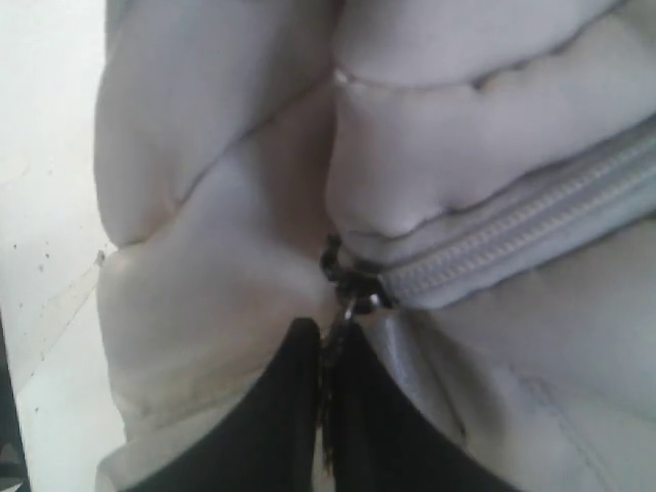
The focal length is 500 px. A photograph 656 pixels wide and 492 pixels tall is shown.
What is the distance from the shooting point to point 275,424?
7.4 cm

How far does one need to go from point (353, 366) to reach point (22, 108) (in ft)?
1.11

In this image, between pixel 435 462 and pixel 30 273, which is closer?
pixel 435 462

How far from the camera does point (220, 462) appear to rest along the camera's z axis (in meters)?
0.06

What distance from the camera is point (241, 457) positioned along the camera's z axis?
6.5 centimetres

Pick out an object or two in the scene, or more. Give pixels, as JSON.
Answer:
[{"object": "zipper", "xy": [513, 232]}]

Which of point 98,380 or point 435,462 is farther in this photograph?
point 98,380

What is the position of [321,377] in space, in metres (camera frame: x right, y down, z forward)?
(-0.001, 0.032, 0.103)

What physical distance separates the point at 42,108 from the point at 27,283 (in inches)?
4.75

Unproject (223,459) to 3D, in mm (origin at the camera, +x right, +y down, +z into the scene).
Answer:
(-13, 30, 64)

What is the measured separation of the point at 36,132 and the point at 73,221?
7.8 centimetres

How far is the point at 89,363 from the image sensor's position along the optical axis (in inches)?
10.15

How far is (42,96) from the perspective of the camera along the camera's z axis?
338 millimetres

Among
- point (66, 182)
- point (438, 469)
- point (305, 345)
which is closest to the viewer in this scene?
point (438, 469)

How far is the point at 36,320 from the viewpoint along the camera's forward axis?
276 millimetres

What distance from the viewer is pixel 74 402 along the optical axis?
25.3cm

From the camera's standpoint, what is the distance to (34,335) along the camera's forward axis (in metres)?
0.27

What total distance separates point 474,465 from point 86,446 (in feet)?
0.76
